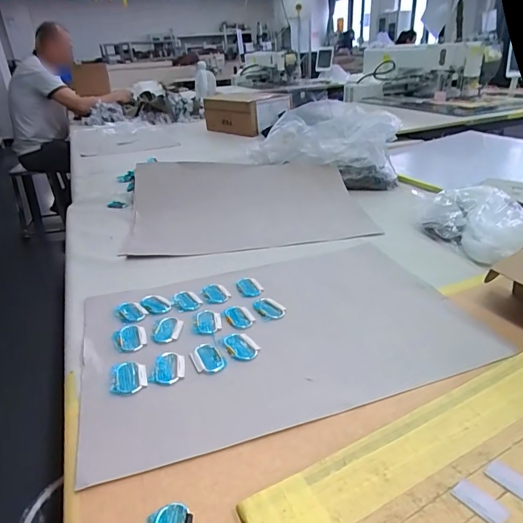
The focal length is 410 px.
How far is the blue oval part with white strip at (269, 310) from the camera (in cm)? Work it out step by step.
Edge pixels: (255, 301), (283, 317)
Real size ≈ 5.1 cm
Size in pixels = √((283 - 255)² + (317 - 301)²) = 32 px
Distance = focal length · real size / size in pixels = 410 · 5.1 / 32 = 65.3 cm
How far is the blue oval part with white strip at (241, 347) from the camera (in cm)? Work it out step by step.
Edge pixels: (224, 347), (259, 347)
Real size ≈ 4.8 cm
Size in pixels = 259 - 224 = 35 px
Distance = focal length · real size / size in pixels = 410 · 4.8 / 35 = 56.2 cm
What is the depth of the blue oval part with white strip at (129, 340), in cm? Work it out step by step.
Edge pixels: (115, 338), (146, 338)
Real size ≈ 4.6 cm
Size in pixels = 146 - 115 = 31 px
Distance = focal length · real size / size in pixels = 410 · 4.6 / 31 = 60.8 cm
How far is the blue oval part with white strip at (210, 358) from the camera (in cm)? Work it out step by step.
Edge pixels: (190, 358), (224, 358)
Real size ≈ 4.6 cm
Size in pixels = 224 - 190 = 34 px
Distance = focal length · real size / size in pixels = 410 · 4.6 / 34 = 55.5 cm
